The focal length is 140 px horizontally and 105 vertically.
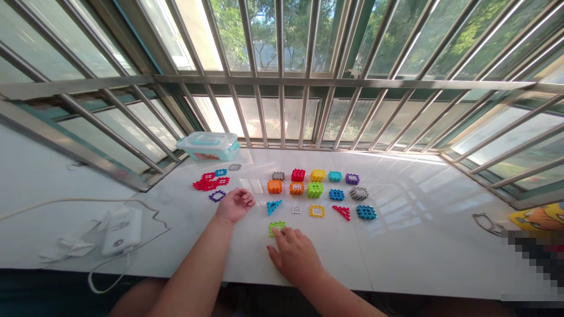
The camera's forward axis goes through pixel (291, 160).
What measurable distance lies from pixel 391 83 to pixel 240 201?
770 millimetres

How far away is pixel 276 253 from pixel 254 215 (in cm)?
15.4

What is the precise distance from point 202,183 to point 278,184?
327mm

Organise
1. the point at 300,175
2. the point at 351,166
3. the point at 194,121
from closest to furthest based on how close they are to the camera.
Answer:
the point at 300,175, the point at 194,121, the point at 351,166

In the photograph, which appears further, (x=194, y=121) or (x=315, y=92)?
(x=194, y=121)

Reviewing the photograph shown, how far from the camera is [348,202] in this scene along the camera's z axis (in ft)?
1.691

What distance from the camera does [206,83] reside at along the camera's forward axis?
533 millimetres

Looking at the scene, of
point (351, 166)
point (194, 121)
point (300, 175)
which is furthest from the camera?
point (351, 166)

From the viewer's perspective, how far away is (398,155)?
81.8cm

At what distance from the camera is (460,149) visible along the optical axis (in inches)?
29.11

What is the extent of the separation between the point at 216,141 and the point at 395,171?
1152 mm

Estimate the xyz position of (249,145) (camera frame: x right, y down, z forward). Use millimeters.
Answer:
(-243, -119, 798)

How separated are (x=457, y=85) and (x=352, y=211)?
696mm

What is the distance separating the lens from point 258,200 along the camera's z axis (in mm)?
507

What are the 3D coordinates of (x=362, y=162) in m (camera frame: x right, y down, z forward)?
(0.463, 0.012, 0.874)

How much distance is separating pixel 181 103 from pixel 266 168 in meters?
0.596

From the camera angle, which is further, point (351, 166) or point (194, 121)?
point (351, 166)

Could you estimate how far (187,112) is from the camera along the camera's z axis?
2.303 feet

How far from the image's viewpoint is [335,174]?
1.915 feet

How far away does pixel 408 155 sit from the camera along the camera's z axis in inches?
32.24

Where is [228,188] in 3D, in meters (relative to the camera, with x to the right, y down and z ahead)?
(-0.257, 0.151, 0.562)

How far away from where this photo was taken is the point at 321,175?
55.6cm
